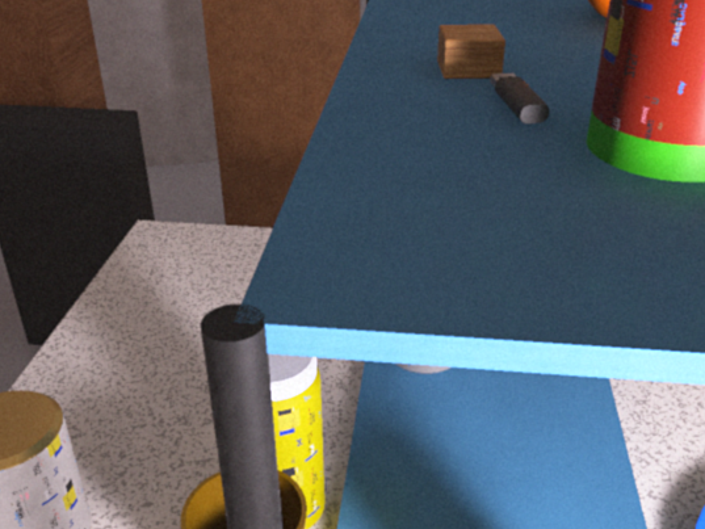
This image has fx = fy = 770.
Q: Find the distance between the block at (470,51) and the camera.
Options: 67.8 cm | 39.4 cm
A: 39.4 cm
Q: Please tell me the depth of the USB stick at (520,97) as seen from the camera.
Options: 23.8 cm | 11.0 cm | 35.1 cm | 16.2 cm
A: 35.1 cm
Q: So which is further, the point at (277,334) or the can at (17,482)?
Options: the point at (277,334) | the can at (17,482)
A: the can at (17,482)
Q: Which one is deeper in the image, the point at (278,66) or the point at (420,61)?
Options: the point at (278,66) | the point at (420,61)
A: the point at (278,66)
